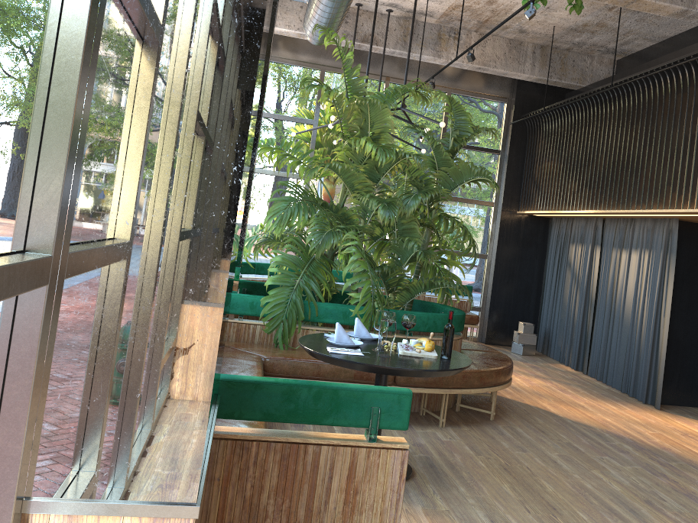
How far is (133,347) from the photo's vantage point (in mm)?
1676

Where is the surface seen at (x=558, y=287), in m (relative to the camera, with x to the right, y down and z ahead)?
(3.00, 0.38, 9.59)

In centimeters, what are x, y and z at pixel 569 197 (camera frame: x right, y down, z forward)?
(285, -82, 854)

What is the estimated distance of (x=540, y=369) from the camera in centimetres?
858

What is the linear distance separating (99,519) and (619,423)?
559cm

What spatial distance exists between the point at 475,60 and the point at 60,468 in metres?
8.61

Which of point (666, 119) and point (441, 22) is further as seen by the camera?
point (441, 22)

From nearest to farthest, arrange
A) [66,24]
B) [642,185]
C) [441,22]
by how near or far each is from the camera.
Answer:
[66,24], [642,185], [441,22]

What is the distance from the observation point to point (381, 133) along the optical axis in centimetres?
628

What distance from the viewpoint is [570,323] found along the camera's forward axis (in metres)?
9.07

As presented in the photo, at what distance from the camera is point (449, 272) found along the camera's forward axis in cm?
707

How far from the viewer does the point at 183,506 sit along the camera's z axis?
1708 mm

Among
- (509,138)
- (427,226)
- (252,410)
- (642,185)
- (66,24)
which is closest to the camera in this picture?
(66,24)

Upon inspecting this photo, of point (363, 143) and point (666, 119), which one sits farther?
point (666, 119)

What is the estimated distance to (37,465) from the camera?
167 centimetres

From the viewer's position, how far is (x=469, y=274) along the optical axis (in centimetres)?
1035

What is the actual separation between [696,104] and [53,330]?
20.3ft

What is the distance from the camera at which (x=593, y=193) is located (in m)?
7.94

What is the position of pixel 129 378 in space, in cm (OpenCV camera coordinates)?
(-51, 27, 168)

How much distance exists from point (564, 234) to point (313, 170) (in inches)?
202

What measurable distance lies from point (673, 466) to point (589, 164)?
4.10 metres

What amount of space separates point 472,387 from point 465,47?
216 inches

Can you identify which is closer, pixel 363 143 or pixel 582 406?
pixel 363 143
